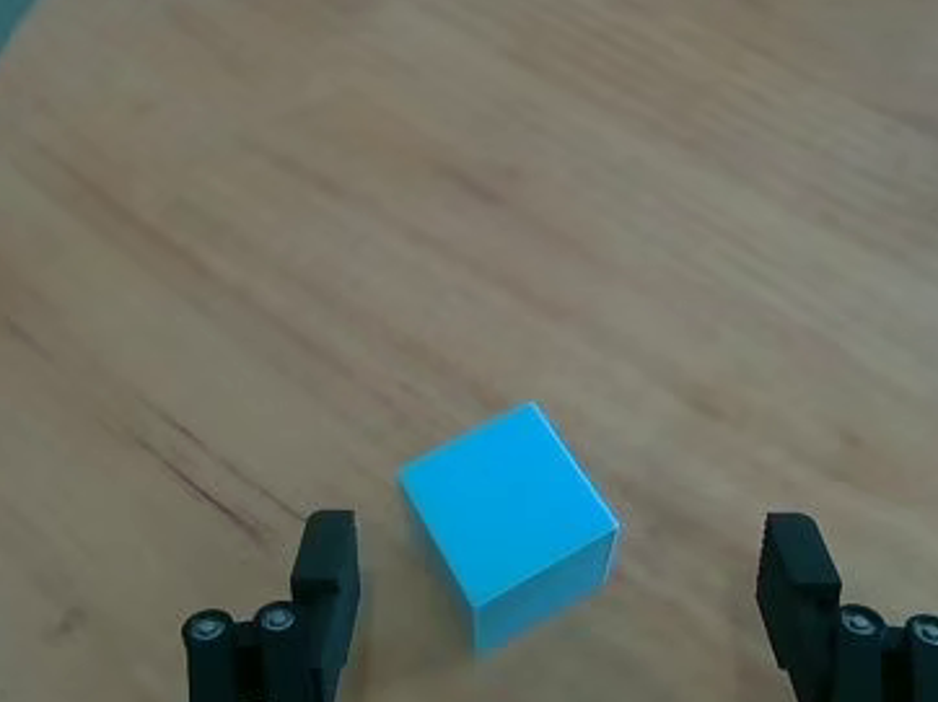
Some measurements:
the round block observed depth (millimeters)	Not in this picture.
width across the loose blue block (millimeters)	31
